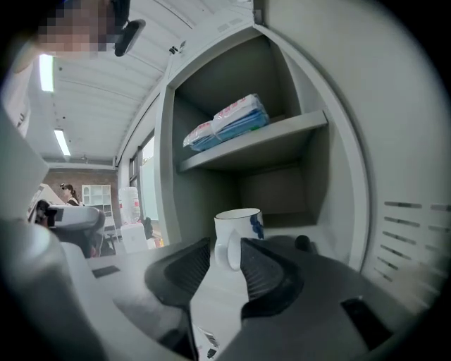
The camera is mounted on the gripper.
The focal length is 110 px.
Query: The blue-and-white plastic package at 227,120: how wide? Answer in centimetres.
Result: Roughly 4.1cm.
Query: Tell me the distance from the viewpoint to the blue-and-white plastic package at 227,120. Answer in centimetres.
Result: Estimated at 12.8cm.
